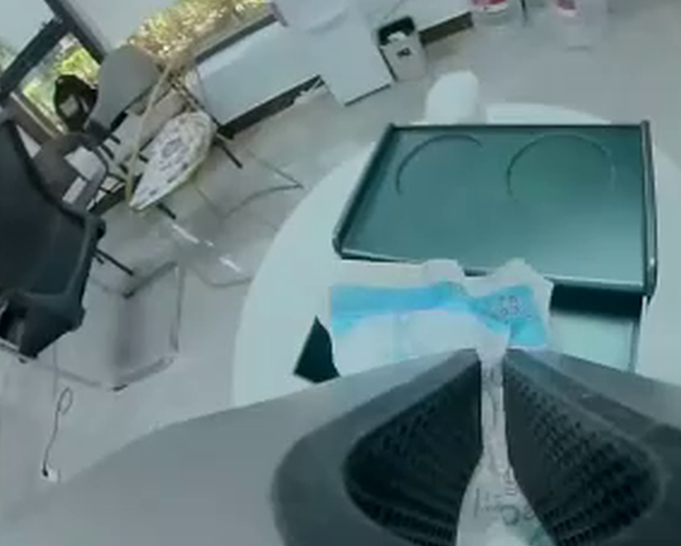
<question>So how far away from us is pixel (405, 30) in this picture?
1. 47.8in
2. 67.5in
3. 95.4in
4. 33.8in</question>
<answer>2</answer>
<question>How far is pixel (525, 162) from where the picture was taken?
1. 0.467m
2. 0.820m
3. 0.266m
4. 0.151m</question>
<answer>3</answer>
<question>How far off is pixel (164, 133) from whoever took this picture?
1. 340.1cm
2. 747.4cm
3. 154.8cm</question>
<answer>3</answer>
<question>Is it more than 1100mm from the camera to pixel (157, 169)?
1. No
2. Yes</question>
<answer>2</answer>
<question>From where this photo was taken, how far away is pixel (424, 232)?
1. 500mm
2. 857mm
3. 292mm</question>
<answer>3</answer>
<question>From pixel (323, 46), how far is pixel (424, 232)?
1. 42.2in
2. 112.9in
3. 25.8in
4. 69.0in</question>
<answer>4</answer>
